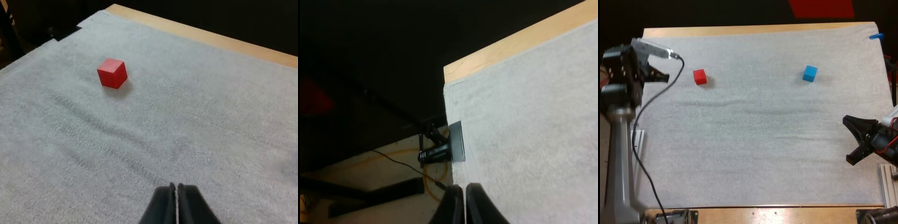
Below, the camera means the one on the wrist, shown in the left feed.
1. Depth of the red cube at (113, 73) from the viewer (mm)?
The red cube at (113, 73) sits about 660 mm away.
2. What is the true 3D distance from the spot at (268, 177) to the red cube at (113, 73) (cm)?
They're about 32.7 cm apart.
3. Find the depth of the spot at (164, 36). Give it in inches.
I'd say 31.5 in.
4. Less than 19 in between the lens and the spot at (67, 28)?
Nope.
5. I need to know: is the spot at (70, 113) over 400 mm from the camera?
Yep.
